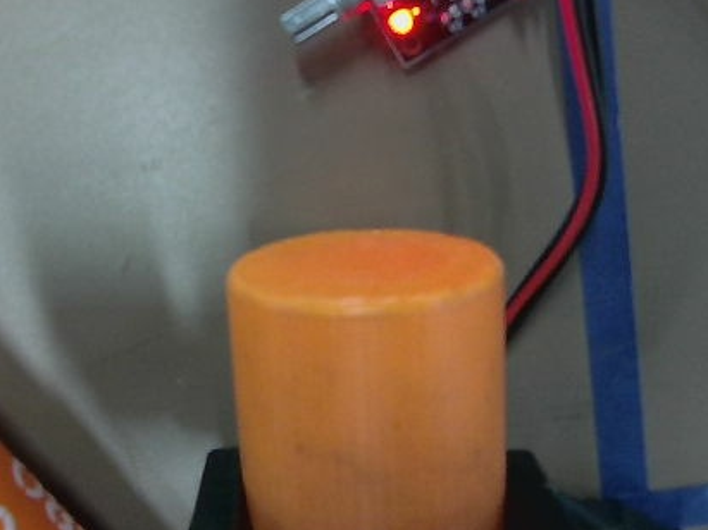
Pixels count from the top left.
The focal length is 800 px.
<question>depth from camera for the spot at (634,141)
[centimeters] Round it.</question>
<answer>16</answer>
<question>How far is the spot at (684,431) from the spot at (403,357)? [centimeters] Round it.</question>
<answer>8</answer>
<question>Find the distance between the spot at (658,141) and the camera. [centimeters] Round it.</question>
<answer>16</answer>
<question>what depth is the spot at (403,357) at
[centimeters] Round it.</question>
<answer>12</answer>
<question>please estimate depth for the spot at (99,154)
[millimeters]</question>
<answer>149</answer>
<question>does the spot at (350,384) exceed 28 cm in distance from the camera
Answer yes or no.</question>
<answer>no</answer>
